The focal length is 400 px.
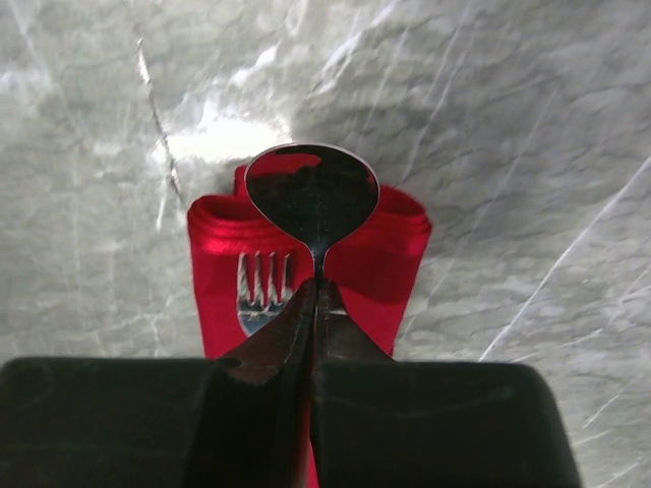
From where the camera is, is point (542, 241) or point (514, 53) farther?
point (542, 241)

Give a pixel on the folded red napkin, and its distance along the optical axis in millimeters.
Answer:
(398, 253), 140 millimeters

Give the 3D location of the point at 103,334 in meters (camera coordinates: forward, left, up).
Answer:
(0.203, 0.118, -0.048)

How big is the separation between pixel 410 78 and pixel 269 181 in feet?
0.182

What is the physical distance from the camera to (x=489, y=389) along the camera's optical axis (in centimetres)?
3.2

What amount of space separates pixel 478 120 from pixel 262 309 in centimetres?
10.5

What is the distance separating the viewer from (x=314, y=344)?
0.090m

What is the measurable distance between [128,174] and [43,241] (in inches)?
2.30

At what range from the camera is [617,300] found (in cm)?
16.8

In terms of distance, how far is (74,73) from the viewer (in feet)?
0.433

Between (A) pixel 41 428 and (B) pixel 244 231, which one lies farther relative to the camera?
(B) pixel 244 231

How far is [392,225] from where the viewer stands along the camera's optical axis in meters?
0.134

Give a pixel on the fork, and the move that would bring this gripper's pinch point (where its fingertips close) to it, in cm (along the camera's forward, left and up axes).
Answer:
[260,291], offset (0.5, 2.2, -0.1)

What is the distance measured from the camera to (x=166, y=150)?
0.145 m

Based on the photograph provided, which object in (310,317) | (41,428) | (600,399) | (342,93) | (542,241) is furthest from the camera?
(600,399)

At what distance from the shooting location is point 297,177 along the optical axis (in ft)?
0.379

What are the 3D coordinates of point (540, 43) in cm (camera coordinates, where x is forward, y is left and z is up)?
(11.8, -6.2, 5.9)

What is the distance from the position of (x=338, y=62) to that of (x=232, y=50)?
3.3cm

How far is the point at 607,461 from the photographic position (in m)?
0.233
